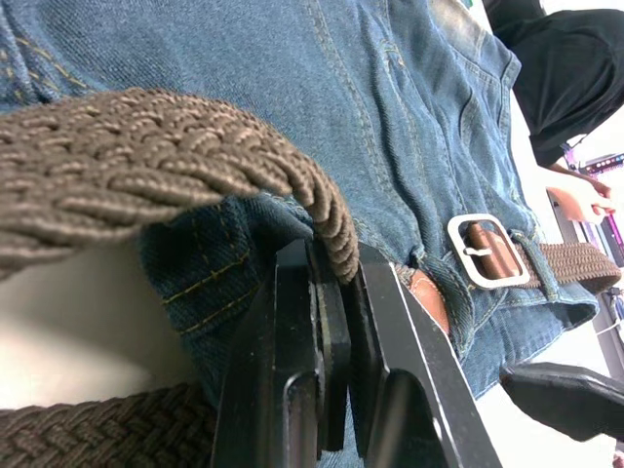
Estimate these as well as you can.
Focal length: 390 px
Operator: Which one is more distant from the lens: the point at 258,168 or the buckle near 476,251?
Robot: the buckle near 476,251
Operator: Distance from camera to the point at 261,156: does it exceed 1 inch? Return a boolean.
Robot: true
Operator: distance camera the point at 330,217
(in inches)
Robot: 2.5 inches
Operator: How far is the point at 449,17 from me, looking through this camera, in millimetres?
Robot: 302 millimetres
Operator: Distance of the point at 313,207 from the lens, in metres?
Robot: 0.064 metres
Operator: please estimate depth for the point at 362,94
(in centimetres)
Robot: 17.7 centimetres
